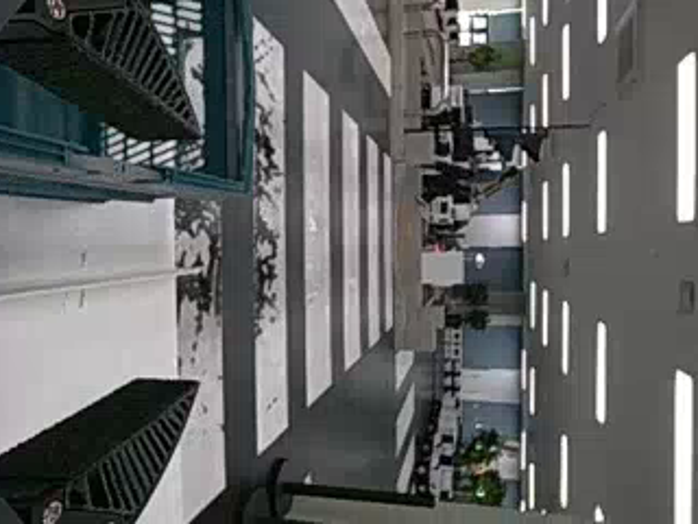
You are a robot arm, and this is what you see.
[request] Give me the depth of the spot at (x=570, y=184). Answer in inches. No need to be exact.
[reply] 300 in
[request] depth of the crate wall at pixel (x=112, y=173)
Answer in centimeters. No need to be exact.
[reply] 27 cm
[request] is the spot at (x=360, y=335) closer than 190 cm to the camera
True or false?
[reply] false
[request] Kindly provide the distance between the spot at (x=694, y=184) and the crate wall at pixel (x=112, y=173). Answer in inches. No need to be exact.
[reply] 162 in
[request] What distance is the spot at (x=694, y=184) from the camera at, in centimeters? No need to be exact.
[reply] 336 cm
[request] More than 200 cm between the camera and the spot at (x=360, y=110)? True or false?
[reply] true
